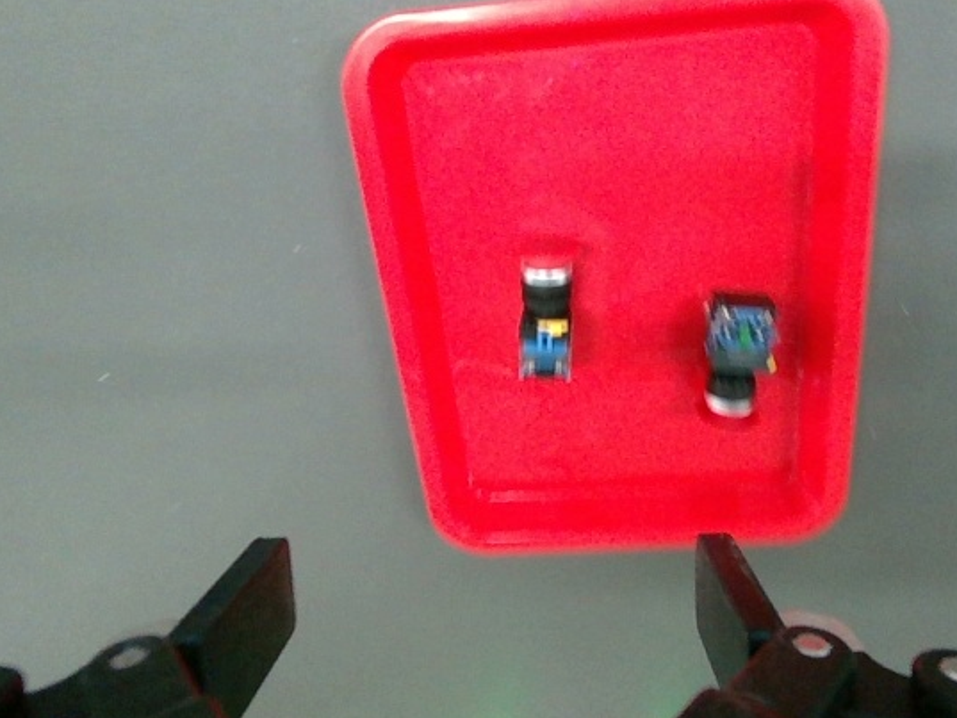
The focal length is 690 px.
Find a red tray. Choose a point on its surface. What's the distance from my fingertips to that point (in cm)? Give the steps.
Where the fingertips would meet: pixel (496, 580), depth ≈ 16.4 cm
Red tray: pixel (384, 241), depth ≈ 38.6 cm
Forward = object depth − fingertip depth = 38.6 − 16.4 = 22.2 cm
Right of the fingertips ≈ -7.7 cm
Down from the fingertips ≈ -10.6 cm
Total distance = √(forward² + right² + down²) = √(22.2² + (-7.7)² + (-10.6)²) = 25.8 cm
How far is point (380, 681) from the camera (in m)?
0.562
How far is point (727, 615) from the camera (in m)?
0.122
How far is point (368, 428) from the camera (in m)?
0.463
